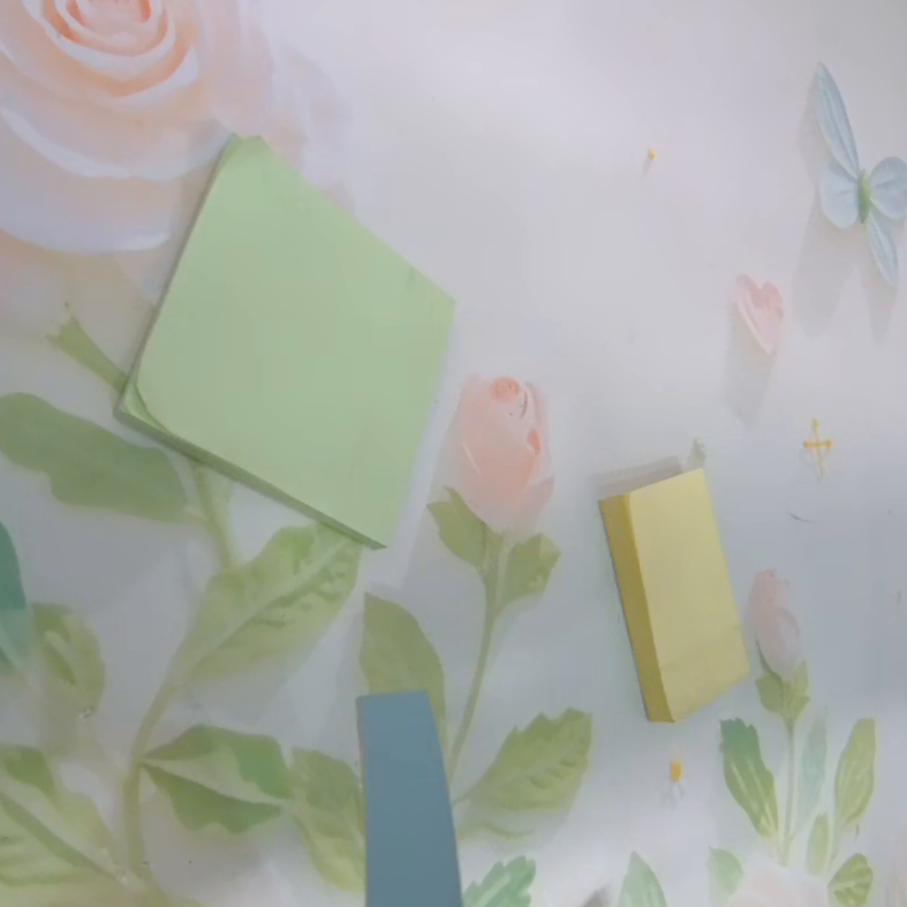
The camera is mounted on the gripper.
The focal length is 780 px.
real length of the yellow square at (x=665, y=541)	3 in
width of the green square at (x=296, y=344)	3 in
closest to lens, the green square at (x=296, y=344) or the yellow square at (x=665, y=541)	The green square
